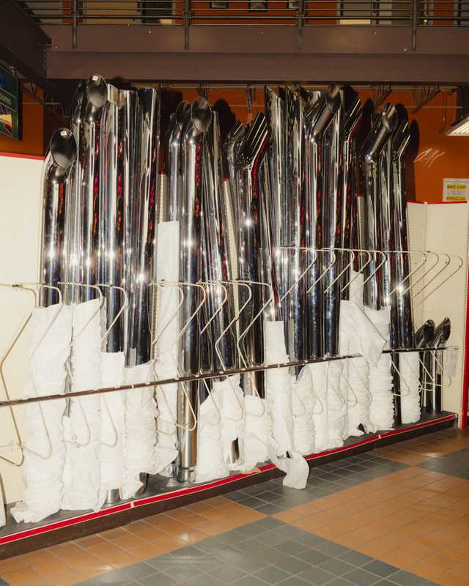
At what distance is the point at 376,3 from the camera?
18.6ft

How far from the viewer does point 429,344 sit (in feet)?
16.6

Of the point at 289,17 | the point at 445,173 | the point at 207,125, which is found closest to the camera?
the point at 207,125

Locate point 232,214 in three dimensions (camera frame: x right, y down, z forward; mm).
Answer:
(-12, -494, 3852)

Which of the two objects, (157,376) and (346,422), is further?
(346,422)

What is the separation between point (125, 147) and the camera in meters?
3.21

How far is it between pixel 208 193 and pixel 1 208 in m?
1.24

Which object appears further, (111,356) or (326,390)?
(326,390)

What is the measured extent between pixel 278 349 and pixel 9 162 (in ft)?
6.14

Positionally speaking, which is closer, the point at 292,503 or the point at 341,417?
the point at 292,503

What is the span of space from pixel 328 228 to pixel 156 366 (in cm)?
156

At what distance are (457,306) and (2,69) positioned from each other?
14.9ft

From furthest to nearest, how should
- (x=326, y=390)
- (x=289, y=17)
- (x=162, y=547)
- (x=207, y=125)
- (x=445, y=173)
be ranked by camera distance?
(x=445, y=173) → (x=289, y=17) → (x=326, y=390) → (x=207, y=125) → (x=162, y=547)

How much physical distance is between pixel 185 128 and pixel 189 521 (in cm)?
213

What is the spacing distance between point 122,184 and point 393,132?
96.8 inches

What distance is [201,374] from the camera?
3.32 m

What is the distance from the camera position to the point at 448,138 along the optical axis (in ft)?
24.2

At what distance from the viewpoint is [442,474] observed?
3.97m

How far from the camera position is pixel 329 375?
407cm

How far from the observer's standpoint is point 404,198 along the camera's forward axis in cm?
478

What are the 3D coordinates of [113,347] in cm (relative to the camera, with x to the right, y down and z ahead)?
(-62, 28, 309)

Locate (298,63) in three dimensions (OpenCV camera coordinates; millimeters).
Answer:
(574, -2056, 5445)

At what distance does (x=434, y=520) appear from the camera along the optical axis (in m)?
3.23
